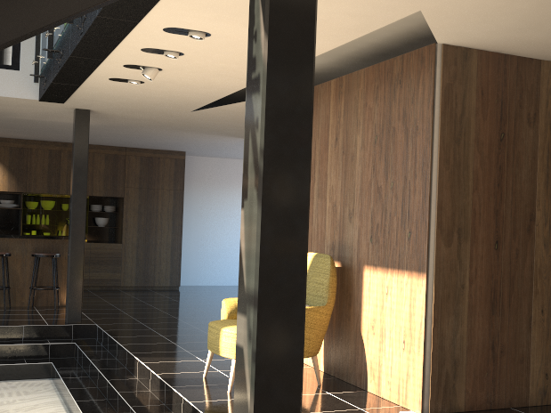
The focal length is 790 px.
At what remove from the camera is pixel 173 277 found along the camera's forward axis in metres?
15.6

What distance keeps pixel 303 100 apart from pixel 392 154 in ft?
12.1

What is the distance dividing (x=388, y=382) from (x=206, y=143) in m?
8.51

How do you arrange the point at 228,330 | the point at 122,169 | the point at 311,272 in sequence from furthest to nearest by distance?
1. the point at 122,169
2. the point at 311,272
3. the point at 228,330

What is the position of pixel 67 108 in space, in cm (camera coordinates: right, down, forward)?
(-260, -123, 1020)

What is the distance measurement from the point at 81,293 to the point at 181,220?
5.56 meters

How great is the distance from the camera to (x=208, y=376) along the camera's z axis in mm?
6892

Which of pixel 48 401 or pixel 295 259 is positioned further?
pixel 48 401

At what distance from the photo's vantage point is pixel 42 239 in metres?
12.0

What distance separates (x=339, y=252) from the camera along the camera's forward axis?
6985 mm

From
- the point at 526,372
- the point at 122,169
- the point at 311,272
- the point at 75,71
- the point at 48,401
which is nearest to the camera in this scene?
the point at 526,372

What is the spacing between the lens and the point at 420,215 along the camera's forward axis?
5.72 m

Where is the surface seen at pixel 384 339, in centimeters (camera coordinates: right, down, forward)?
(85, 105, 615)

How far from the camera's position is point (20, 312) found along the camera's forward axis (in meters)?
11.1

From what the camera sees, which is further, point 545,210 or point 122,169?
point 122,169

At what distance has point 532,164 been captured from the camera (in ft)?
19.5

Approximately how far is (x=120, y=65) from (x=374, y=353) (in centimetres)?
338

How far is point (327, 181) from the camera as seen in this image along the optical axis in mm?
7304

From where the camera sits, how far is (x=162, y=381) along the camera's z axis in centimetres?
667

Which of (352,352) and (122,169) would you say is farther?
(122,169)

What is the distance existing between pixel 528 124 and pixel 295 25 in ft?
12.7

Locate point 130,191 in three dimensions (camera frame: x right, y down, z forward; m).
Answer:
(-2.74, -0.28, 15.30)

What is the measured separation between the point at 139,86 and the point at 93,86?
1.72ft
